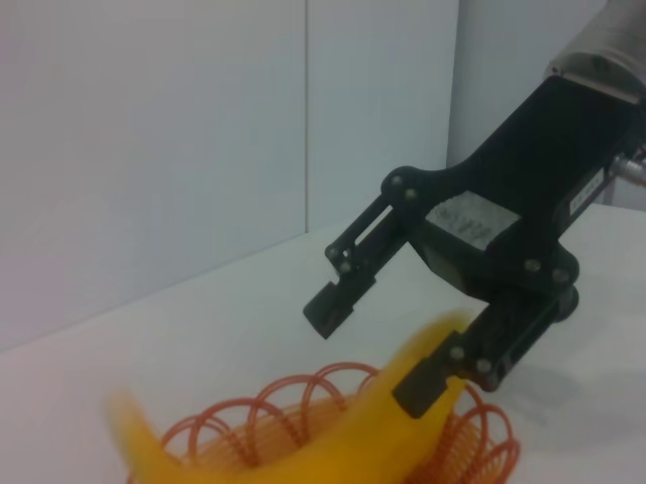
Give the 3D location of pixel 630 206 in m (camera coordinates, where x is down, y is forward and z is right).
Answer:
(-0.052, 0.828, 0.419)

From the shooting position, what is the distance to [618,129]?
0.225 m

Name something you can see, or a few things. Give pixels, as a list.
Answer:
- banana [333,445]

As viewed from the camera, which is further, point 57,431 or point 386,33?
point 386,33

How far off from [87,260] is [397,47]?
467 mm

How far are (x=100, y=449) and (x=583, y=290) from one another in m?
0.419

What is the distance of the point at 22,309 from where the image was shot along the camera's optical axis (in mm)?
445

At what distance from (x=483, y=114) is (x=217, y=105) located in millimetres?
502

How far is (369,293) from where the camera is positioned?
0.542m

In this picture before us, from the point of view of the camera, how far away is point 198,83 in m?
0.518

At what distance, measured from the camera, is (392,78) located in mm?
762

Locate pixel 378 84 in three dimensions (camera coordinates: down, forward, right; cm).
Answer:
(-19.3, 73.8, 7.4)

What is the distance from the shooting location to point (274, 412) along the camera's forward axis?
296 millimetres

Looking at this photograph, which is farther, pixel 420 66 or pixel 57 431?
pixel 420 66

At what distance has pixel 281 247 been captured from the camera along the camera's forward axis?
654 millimetres

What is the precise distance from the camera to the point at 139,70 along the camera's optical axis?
469mm

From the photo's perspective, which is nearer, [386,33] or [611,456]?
[611,456]
